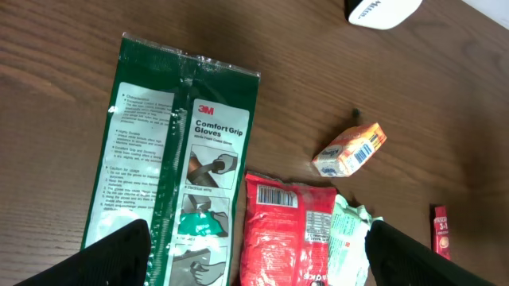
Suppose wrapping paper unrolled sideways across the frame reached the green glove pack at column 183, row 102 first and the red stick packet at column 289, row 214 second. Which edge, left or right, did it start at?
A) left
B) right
A
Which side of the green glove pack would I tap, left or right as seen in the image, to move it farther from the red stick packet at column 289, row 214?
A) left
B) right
B
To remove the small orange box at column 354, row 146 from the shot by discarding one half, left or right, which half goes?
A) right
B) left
A
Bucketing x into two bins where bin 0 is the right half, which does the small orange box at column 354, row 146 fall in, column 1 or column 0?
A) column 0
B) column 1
A
